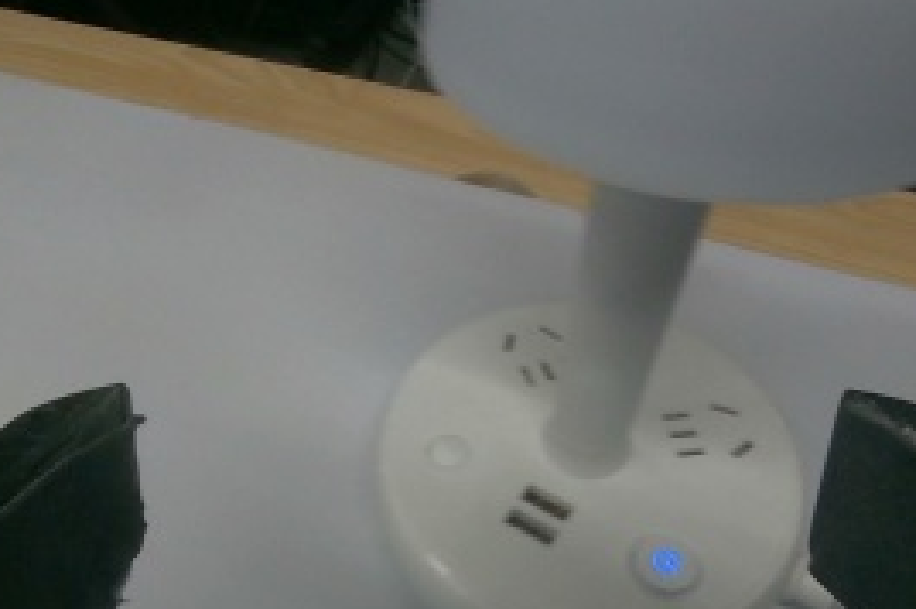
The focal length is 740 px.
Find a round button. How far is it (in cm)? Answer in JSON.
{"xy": [664, 559], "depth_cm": 18.7}
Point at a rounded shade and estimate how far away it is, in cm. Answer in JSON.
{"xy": [716, 83], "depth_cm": 9.4}
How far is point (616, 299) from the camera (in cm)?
16.0
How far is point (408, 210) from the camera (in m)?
0.328
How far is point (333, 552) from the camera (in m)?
0.225
